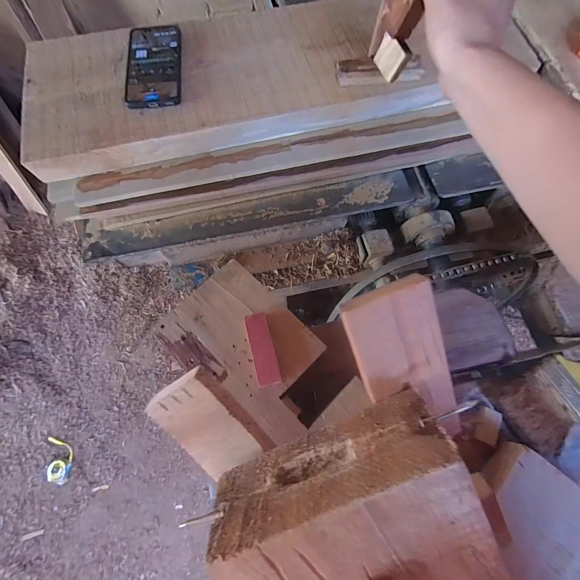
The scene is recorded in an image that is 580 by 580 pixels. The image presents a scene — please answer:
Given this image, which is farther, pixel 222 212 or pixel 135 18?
pixel 135 18

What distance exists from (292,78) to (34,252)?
1.52 m

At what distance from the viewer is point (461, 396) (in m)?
0.33

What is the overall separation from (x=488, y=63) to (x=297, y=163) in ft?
0.92

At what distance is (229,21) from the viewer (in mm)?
517

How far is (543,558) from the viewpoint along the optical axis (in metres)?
0.25

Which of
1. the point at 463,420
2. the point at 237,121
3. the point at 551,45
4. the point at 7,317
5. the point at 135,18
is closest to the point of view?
the point at 463,420

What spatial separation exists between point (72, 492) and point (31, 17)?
1843mm

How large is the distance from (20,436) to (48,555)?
411 millimetres

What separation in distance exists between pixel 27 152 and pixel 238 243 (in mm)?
319

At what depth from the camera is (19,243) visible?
1.41m

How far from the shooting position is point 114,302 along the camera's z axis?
52.22 inches

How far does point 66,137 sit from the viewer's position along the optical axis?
430mm

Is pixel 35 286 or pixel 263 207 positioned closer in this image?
pixel 263 207

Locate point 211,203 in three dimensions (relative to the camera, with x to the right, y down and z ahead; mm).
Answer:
(-131, -144, 507)

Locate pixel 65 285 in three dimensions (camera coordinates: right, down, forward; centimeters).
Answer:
(-99.1, -1.8, 133.3)

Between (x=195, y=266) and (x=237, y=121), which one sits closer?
(x=237, y=121)

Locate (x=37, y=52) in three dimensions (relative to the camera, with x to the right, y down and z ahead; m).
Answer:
(-0.417, -0.392, 0.499)

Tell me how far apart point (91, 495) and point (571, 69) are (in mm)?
1667

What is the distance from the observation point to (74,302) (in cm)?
132.5

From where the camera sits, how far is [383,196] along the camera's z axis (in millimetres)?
520

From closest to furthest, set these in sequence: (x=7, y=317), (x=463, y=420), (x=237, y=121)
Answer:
1. (x=463, y=420)
2. (x=237, y=121)
3. (x=7, y=317)

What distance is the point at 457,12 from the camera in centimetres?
26.9
